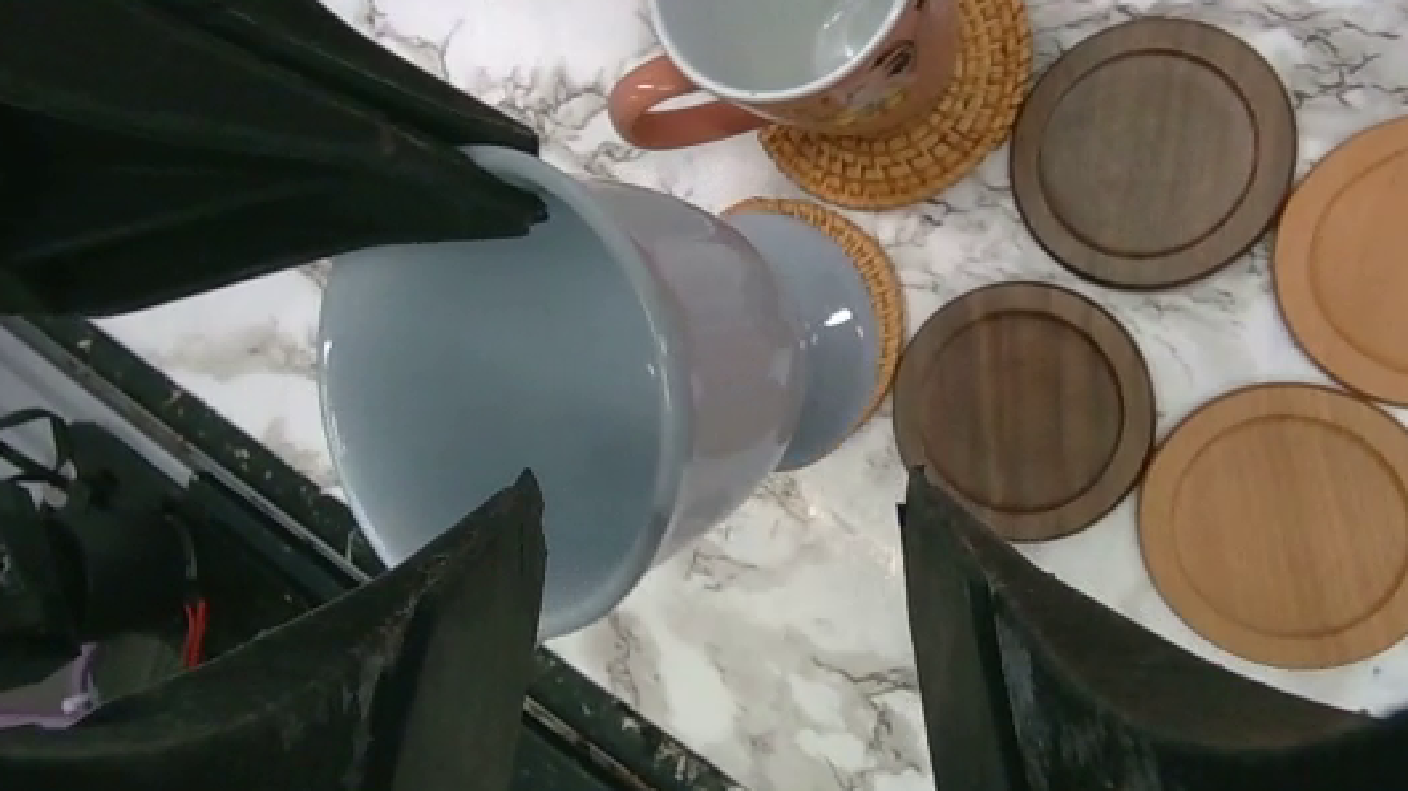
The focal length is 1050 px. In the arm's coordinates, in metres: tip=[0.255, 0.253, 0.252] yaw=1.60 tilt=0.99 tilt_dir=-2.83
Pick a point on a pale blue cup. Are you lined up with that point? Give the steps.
Pale blue cup: pixel (596, 391)
Where the gripper would land if it went straight down: (1012, 459)
Gap right in the image: about -0.057 m
Gap up in the image: about 0.020 m
Image right, in the arm's axes = (cos(yaw), sin(yaw)) = (cos(1.60), sin(1.60)) = (-0.029, 1.000)
Image up, in the arm's axes = (-sin(yaw), cos(yaw)) = (-1.000, -0.029)
Move = gap right * image right + gap up * image up = -0.057 * (-0.029, 1.000) + 0.020 * (-1.000, -0.029) = (-0.018, -0.058) m
Target = tip + move = (0.255, 0.253) + (-0.018, -0.058) = (0.237, 0.195) m
Distance to move = sqrt((-0.018)^2 + (-0.058)^2) = 0.061 m
Lined up (within 0.02 m)? 0.061 >= 0.02, so no
